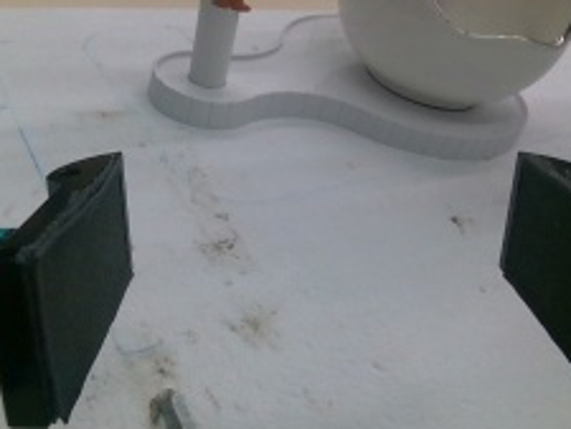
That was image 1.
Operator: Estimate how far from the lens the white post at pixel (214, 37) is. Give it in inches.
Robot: 10.5 in
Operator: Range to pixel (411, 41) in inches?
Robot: 11.2 in
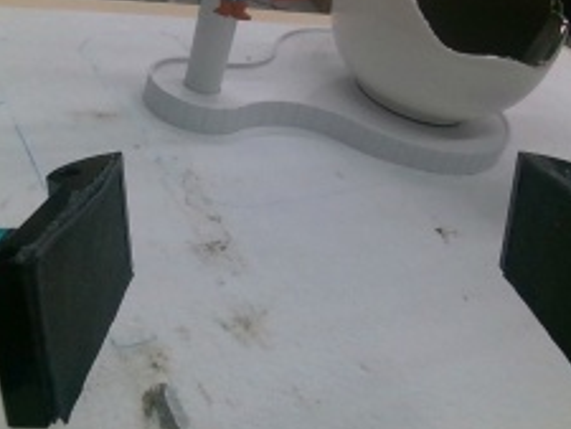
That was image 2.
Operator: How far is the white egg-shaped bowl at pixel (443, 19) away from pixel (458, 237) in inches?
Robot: 4.7 in
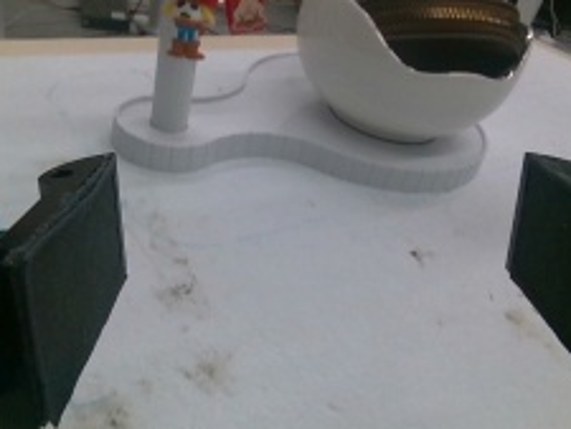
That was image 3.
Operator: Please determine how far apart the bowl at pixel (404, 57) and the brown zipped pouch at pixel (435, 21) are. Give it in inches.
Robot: 1.0 in
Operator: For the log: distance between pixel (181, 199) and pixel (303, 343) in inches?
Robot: 3.8 in
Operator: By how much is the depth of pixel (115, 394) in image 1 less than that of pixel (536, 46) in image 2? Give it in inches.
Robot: 6.0 in
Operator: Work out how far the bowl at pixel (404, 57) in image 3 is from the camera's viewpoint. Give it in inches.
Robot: 11.5 in
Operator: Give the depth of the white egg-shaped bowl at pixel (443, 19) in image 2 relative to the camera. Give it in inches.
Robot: 11.6 in
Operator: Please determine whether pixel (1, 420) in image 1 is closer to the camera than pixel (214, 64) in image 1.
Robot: yep
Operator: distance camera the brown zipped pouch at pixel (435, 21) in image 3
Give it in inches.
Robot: 11.5 in
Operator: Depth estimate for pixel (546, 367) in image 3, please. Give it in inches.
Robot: 9.1 in
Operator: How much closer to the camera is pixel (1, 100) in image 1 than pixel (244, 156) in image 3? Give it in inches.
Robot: 2.3 in
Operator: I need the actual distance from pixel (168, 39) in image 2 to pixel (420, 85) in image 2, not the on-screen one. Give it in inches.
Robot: 6.7 in
